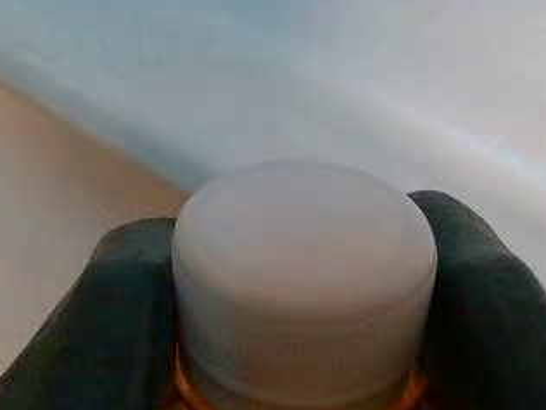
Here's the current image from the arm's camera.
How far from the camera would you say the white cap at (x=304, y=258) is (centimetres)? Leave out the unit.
7.2
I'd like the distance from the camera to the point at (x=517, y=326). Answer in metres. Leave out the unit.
0.066
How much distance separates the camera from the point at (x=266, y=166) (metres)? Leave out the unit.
0.085
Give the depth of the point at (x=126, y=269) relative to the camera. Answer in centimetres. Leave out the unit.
7.1
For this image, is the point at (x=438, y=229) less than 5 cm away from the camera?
no
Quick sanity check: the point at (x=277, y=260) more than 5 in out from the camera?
no
